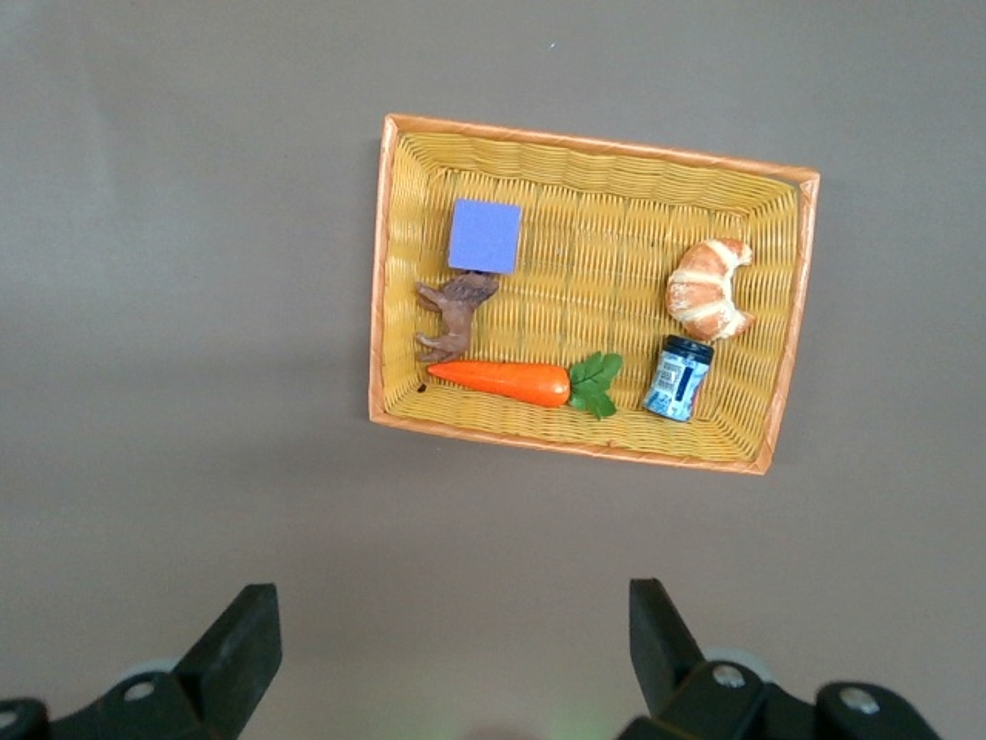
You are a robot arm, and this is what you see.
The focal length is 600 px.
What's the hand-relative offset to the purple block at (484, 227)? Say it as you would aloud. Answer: Right zero inches, up six inches and forward fifteen inches.
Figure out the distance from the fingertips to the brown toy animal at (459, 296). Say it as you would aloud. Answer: Seventeen inches.
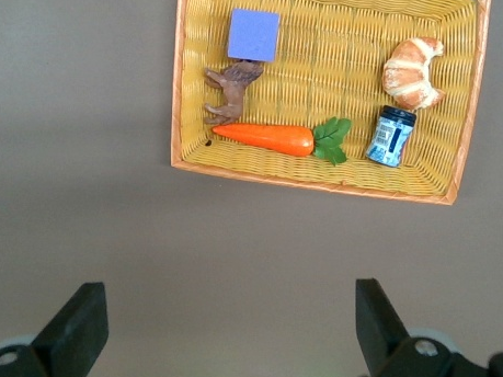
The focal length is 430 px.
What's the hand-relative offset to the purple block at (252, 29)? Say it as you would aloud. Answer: Right zero inches, up six inches and forward fifteen inches.
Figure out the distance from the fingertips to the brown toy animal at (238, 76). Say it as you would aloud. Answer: Seventeen inches.
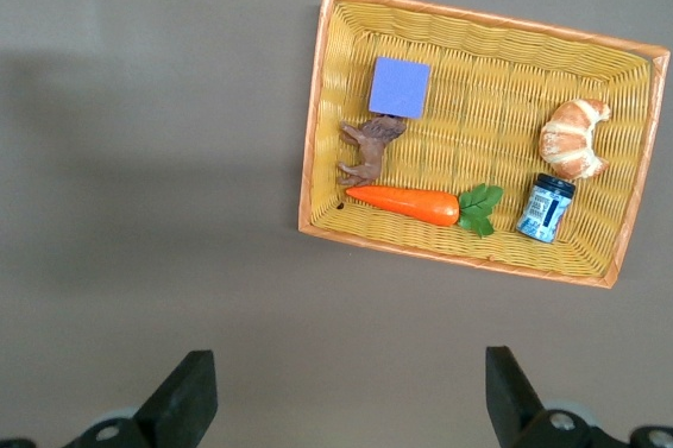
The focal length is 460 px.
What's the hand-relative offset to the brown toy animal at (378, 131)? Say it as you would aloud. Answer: Right zero inches, up three inches and forward sixteen inches.
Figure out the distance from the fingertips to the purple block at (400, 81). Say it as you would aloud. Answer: Fifteen inches.
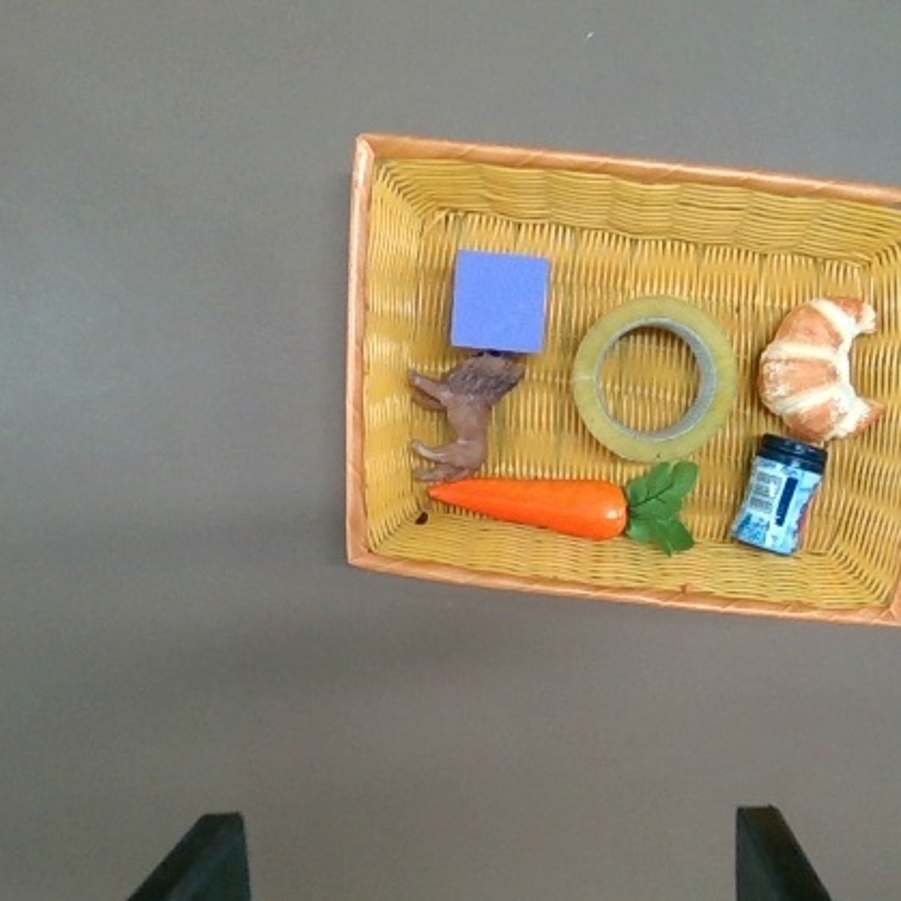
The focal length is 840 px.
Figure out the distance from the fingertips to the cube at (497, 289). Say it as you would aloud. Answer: Seventeen inches.
